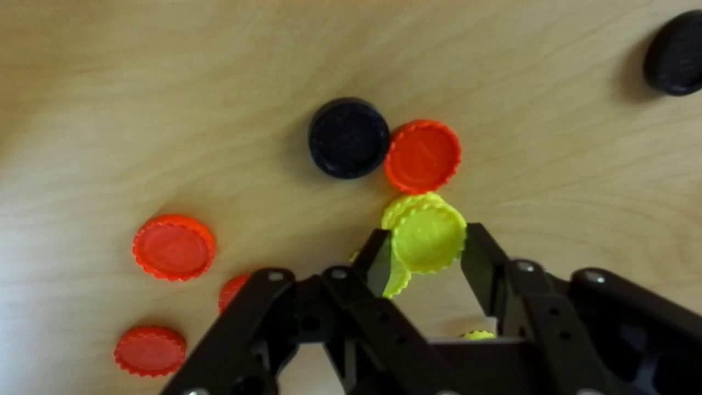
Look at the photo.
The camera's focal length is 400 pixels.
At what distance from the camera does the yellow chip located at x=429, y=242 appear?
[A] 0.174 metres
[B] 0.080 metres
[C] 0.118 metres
A

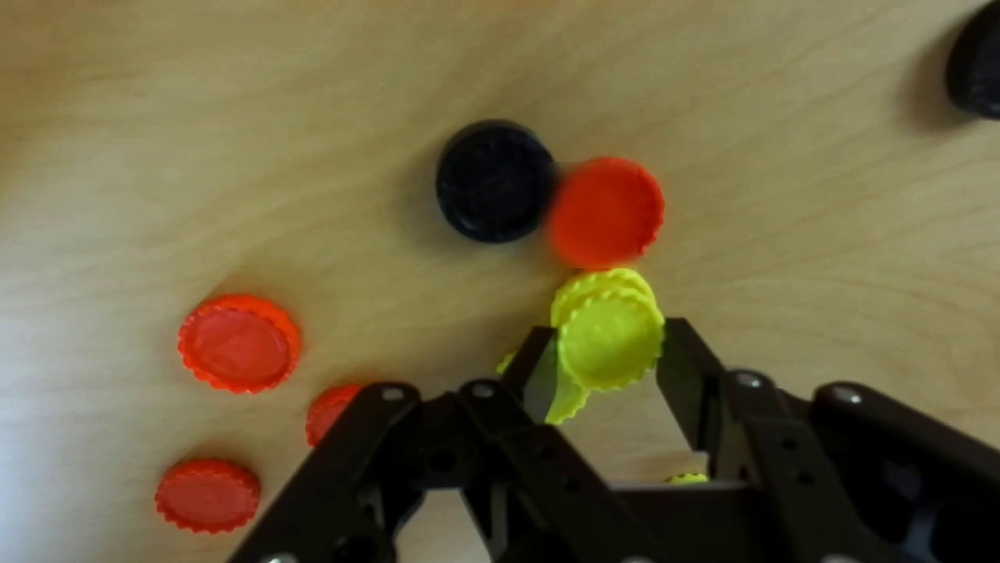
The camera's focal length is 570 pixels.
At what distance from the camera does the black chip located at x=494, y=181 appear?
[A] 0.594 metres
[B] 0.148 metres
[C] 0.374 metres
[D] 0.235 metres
B

